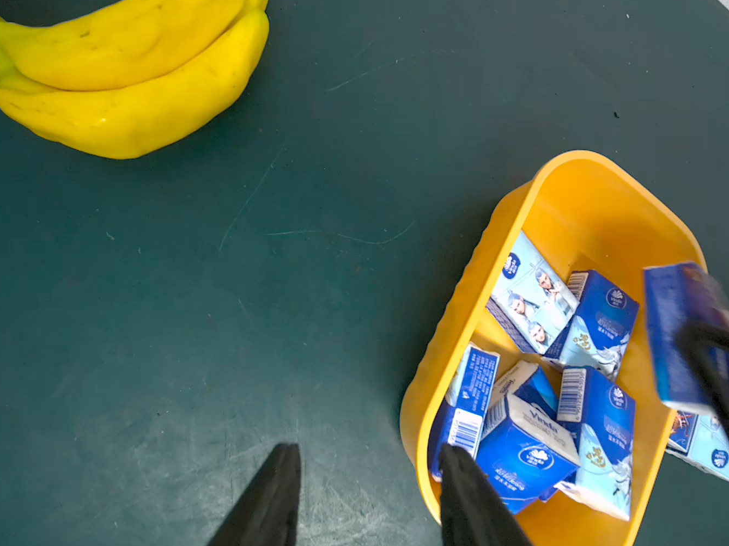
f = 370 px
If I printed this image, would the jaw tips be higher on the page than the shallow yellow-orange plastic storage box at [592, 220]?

no

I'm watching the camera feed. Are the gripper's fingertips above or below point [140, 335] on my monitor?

below

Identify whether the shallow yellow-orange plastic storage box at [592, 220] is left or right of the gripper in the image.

right

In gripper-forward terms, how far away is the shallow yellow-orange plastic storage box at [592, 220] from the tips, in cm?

21.7 cm

